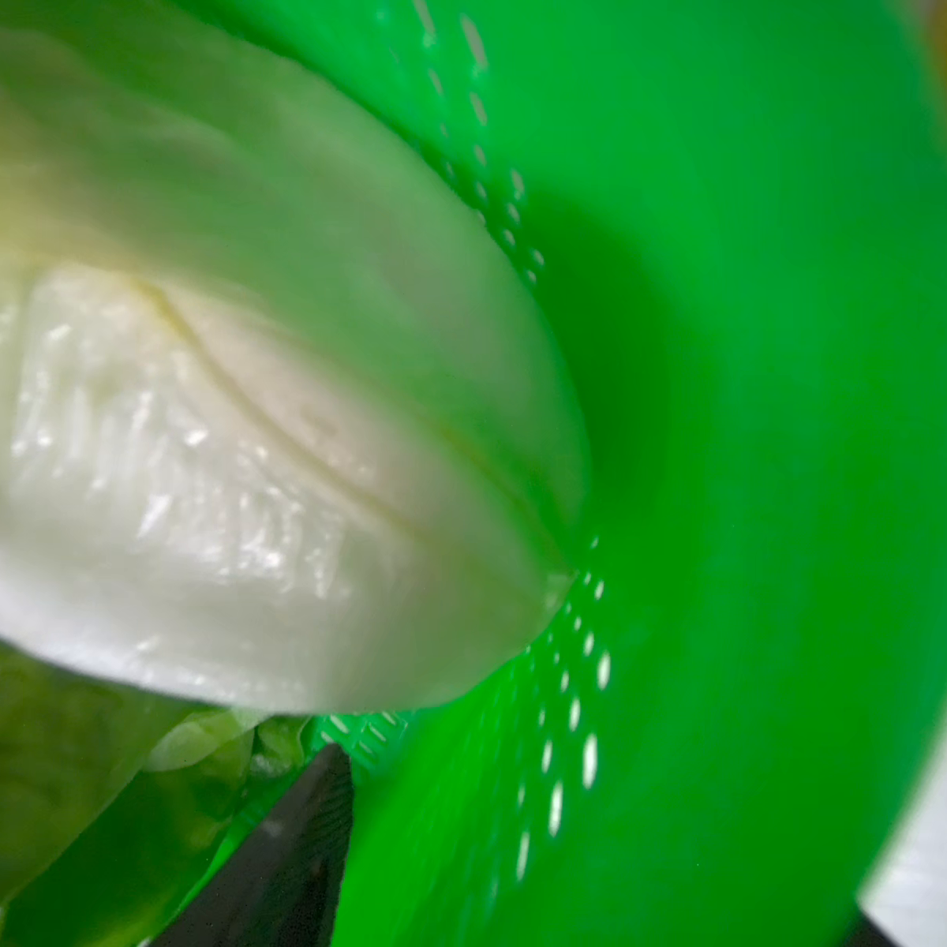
the bagged cabbage @ (165, 386) up/down offset (gripper frame) (millimetres; positive means down): -68
lateral correction for the bagged cabbage @ (165, 386): left
viewer distance to the bagged cabbage @ (165, 386) (millimetres): 63
